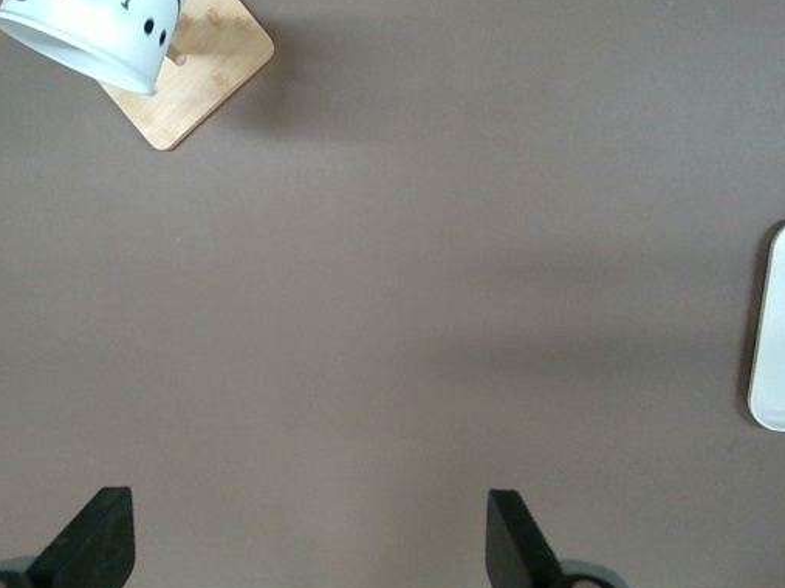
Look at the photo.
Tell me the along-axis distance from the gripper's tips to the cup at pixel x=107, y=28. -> 17.8 centimetres
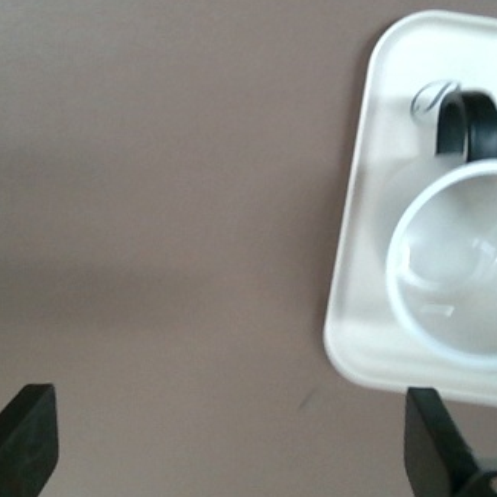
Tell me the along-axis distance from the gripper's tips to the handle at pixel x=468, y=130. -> 10.7 centimetres
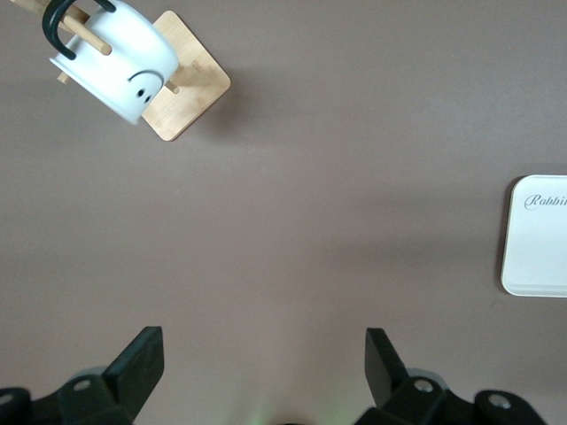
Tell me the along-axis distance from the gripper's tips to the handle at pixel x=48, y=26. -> 14.0 centimetres
